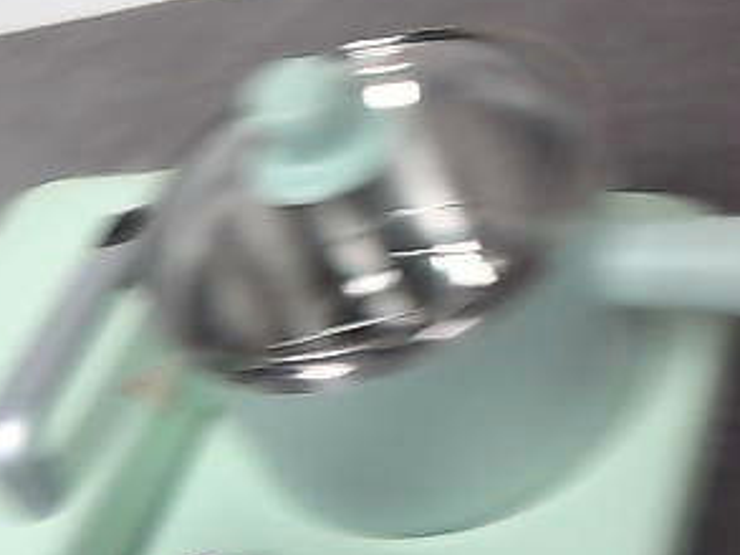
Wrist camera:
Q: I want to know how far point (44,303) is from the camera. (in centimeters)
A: 49.7 cm
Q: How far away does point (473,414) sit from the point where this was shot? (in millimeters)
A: 340 mm
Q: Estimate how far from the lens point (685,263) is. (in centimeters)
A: 33.9 cm
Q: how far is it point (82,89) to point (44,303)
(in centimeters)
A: 39.1 cm
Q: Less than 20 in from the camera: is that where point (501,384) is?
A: yes
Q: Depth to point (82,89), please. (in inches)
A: 33.5 in
